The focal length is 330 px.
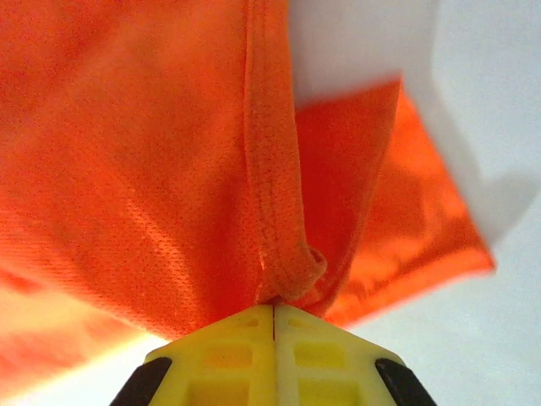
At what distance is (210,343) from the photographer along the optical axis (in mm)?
71

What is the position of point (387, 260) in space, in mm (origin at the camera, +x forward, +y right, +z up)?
(169, 60, -29)

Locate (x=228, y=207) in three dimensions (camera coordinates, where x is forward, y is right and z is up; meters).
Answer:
(0.133, -0.016, -0.002)

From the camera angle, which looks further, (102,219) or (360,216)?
(360,216)

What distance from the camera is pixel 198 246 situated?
12.8 cm

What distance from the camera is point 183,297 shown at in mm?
127

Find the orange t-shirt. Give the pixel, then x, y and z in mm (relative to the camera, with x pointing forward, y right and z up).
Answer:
(127, 169), at (130, -56, 13)

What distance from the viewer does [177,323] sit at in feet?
0.419

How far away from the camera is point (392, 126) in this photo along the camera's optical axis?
15.7 cm

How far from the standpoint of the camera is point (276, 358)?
64mm

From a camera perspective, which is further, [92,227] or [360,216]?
[360,216]

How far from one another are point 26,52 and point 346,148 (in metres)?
0.155

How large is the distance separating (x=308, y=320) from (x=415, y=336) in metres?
0.133

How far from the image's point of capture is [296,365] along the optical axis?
0.206 ft

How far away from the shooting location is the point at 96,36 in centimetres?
15.0

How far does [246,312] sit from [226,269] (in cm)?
4.7

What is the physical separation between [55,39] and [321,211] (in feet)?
0.484
